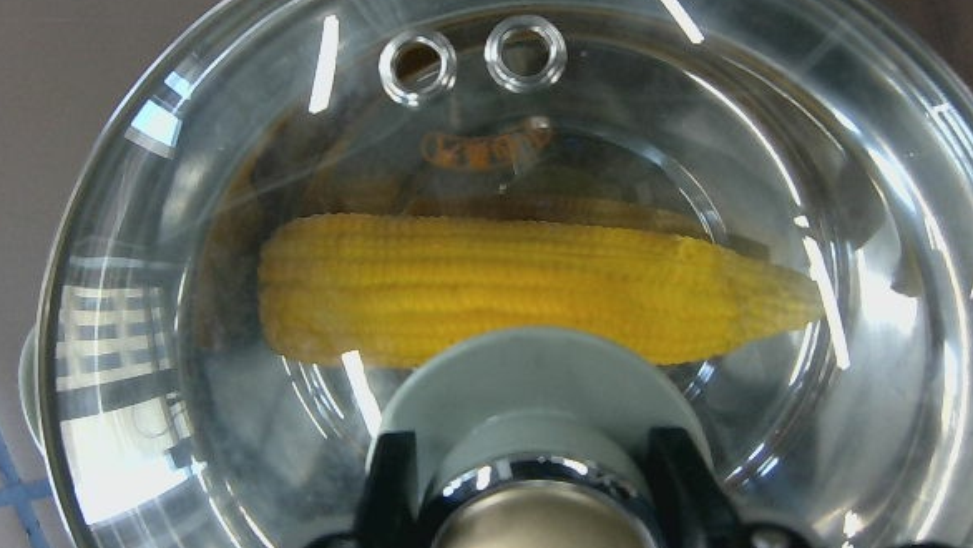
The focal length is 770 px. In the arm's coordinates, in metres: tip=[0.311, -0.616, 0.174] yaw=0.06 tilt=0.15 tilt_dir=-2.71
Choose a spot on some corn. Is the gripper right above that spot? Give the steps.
Corn: pixel (394, 288)
Spot straight below the gripper: (531, 471)
Offset right in the picture ≈ -0.047 m
Offset up in the picture ≈ 0.016 m
Picture right, in the arm's axes = (cos(yaw), sin(yaw)) = (cos(0.06), sin(0.06)) = (0.998, 0.060)
Picture up, in the arm's axes = (-sin(yaw), cos(yaw)) = (-0.060, 0.998)
Move = offset right × picture right + offset up × picture up = -0.047 × (0.998, 0.060) + 0.016 × (-0.060, 0.998) = (-0.048, 0.013) m
Target = tip + move = (0.311, -0.616) + (-0.048, 0.013) = (0.263, -0.603) m
Length of the move = √((-0.048)² + 0.013²) = 0.050 m
Lined up (within 0.02 m)? 0.050 ≥ 0.02, so no
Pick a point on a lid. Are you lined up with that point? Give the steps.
Lid: pixel (563, 62)
Spot straight below the gripper: (531, 471)
Offset right in the picture ≈ 0.005 m
Offset up in the picture ≈ 0.085 m
Picture right, in the arm's axes = (cos(yaw), sin(yaw)) = (cos(0.06), sin(0.06)) = (0.998, 0.060)
Picture up, in the arm's axes = (-sin(yaw), cos(yaw)) = (-0.060, 0.998)
Move = offset right × picture right + offset up × picture up = 0.005 × (0.998, 0.060) + 0.085 × (-0.060, 0.998) = (0.000, 0.085) m
Target = tip + move = (0.311, -0.616) + (0.000, 0.085) = (0.311, -0.531) m
Length of the move = √(0.000² + 0.085²) = 0.085 m
Lined up (within 0.02 m)? 0.085 ≥ 0.02, so no
